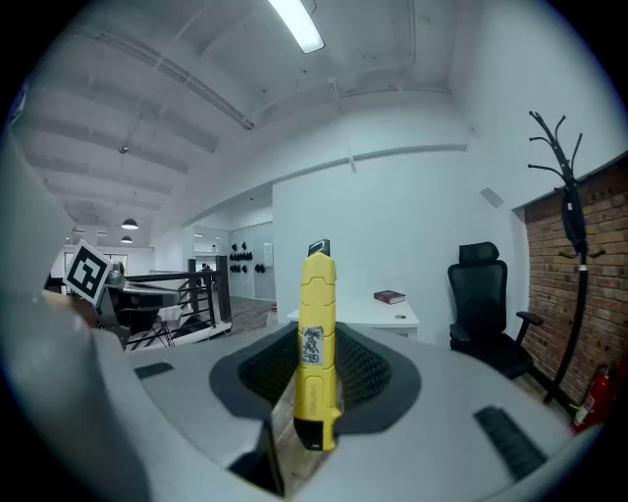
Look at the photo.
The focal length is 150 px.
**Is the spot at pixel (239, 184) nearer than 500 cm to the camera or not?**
Yes.

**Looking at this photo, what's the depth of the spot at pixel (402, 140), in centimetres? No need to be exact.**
Around 118 cm.

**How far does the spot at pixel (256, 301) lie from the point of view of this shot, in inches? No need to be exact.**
I'd estimate 166 in.

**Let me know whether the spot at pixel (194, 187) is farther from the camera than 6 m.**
No.

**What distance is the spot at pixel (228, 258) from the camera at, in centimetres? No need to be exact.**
480 cm or so.

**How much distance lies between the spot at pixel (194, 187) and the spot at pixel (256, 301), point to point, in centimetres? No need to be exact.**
Close to 352 cm.

